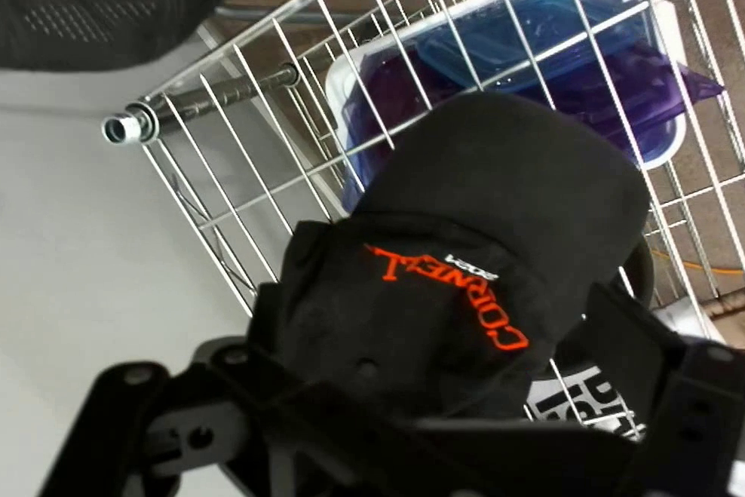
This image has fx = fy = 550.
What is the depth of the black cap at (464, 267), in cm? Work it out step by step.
Real span: about 14.3 cm
Endpoints: (362, 196), (564, 336)
Span in the image = sqrt((564 - 362)^2 + (336 - 196)^2) = 246 px
Depth = focal length * real span / span in the image = 550 * 14.3 / 246 = 32.0 cm
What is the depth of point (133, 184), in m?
0.828
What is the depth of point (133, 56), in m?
0.275
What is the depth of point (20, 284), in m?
0.614
